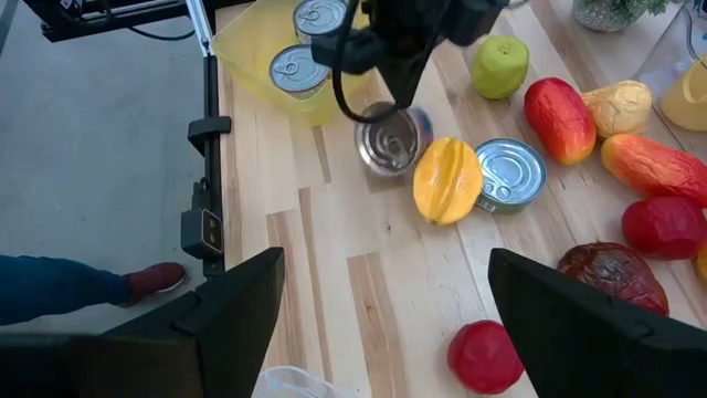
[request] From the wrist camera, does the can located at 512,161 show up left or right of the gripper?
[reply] right
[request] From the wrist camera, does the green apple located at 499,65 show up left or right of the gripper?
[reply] right
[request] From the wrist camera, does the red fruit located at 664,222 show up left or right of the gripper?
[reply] right
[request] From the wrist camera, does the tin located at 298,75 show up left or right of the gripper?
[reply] left
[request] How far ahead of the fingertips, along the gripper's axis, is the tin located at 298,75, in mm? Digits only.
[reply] 422
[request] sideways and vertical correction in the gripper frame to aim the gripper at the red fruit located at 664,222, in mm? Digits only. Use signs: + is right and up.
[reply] [291, -85]
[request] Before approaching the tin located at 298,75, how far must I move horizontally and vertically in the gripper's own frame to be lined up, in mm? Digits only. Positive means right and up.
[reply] [-85, 43]
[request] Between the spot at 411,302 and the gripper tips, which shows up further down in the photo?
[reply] the spot at 411,302
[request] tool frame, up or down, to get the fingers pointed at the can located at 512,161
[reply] down
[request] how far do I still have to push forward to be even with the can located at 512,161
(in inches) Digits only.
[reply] 11.9
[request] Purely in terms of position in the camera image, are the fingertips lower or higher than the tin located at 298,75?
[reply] lower
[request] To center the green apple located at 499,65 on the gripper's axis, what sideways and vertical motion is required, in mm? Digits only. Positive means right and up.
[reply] [167, 57]
